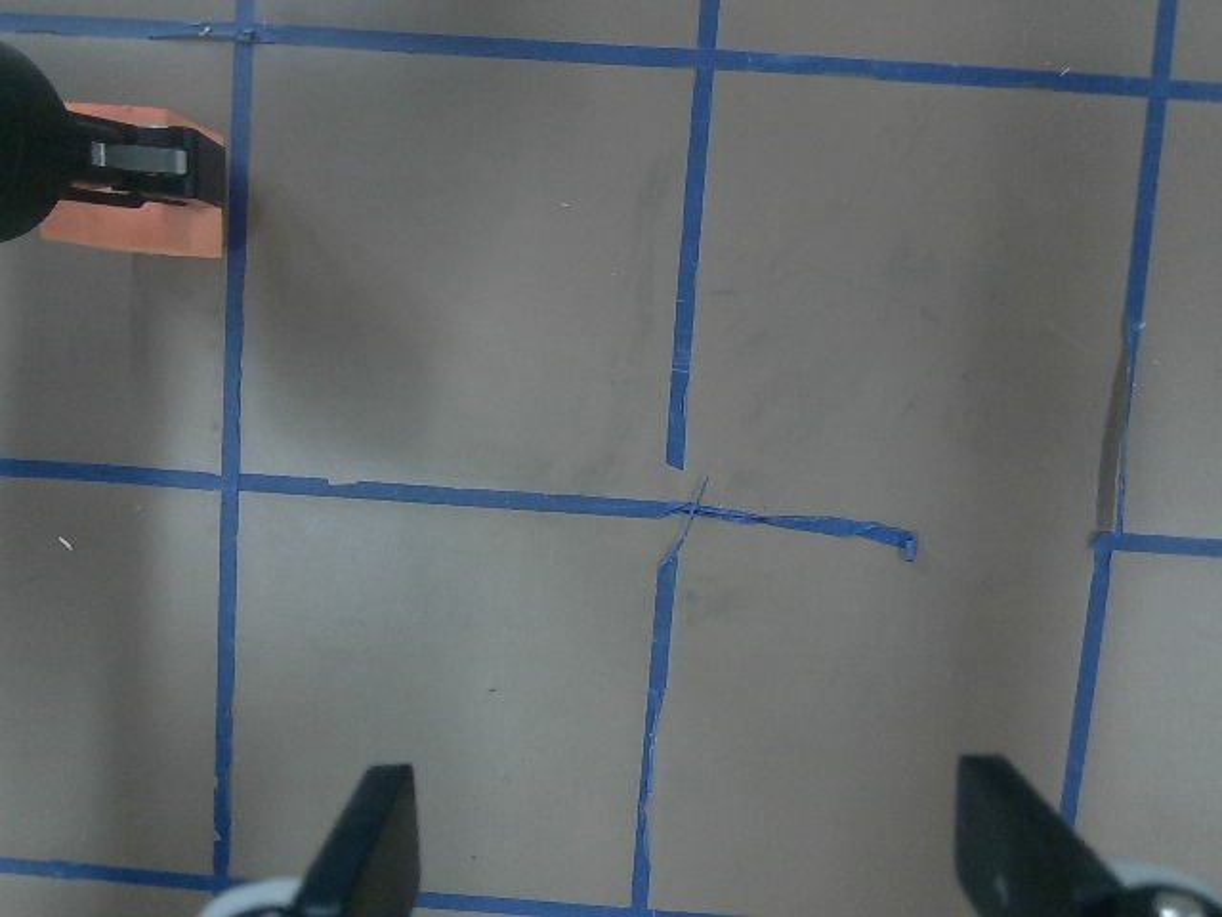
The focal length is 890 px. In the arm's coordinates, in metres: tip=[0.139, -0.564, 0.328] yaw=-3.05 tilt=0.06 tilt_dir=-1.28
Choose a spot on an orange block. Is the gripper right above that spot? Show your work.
Orange block: pixel (188, 230)
Spot straight below the gripper: (650, 540)
Gap right in the picture ≈ -0.219 m
Gap up in the picture ≈ 0.163 m
Picture right, in the arm's axes = (cos(yaw), sin(yaw)) = (cos(-3.05), sin(-3.05)) = (-0.996, -0.091)
Picture up, in the arm's axes = (-sin(yaw), cos(yaw)) = (0.091, -0.996)
Move = gap right × picture right + gap up × picture up = -0.219 × (-0.996, -0.091) + 0.163 × (0.091, -0.996) = (0.233, -0.142) m
Goal = tip + move = (0.139, -0.564) + (0.233, -0.142) = (0.372, -0.706) m
Length of the move = √(0.233² + (-0.142)²) = 0.273 m
Lined up (within 0.02 m)? 0.273 ≥ 0.02, so no
